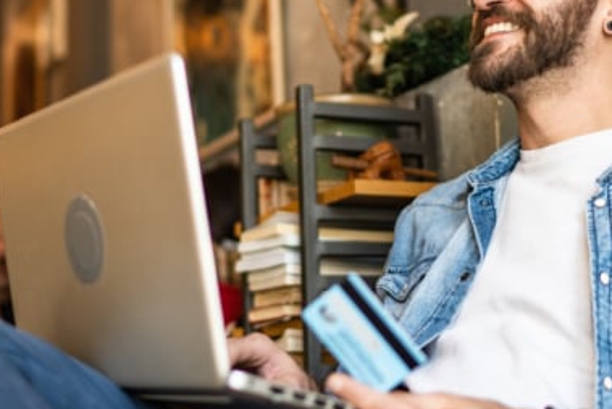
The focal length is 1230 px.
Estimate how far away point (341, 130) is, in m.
2.795
